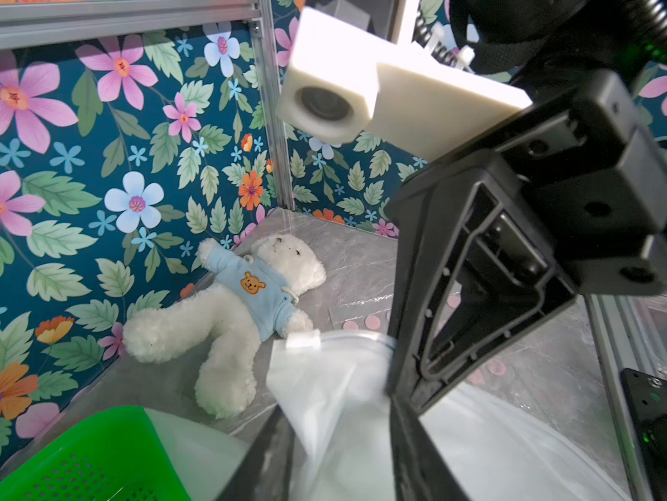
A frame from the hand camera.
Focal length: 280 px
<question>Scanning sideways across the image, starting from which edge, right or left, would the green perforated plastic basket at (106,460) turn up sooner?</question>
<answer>left</answer>
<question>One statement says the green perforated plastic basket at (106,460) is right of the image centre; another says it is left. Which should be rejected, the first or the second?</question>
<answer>the first</answer>
